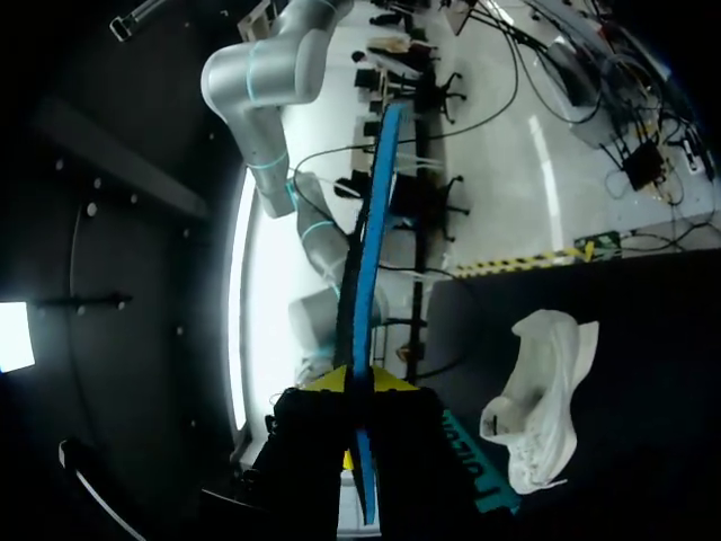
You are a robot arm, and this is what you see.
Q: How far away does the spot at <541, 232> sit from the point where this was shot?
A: 1078 mm
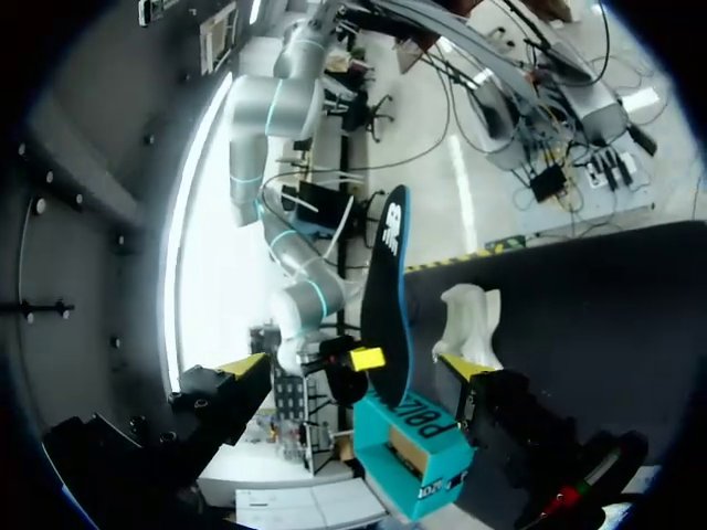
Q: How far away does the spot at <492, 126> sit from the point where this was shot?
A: 794 mm
